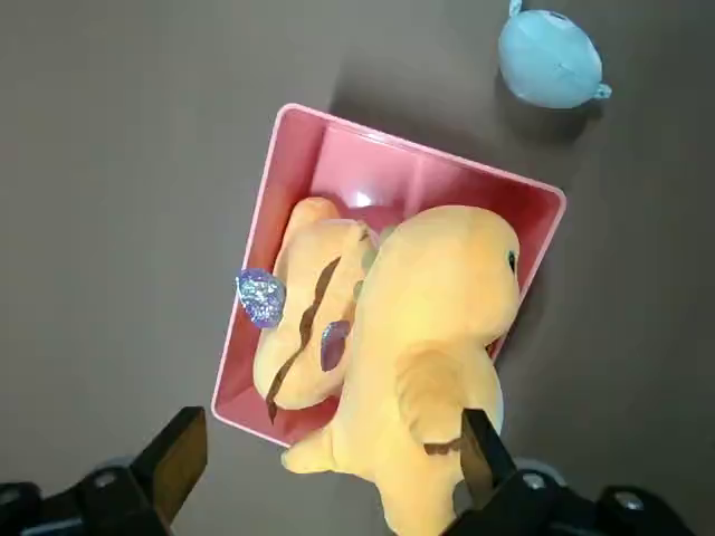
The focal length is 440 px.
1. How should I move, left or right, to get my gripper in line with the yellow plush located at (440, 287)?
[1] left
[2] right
2
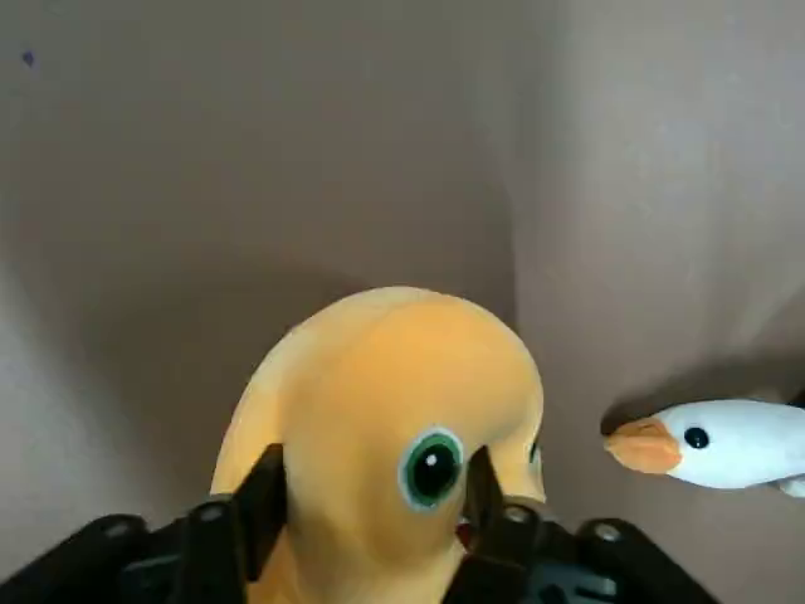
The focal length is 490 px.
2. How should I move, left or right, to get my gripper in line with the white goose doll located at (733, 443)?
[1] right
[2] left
1
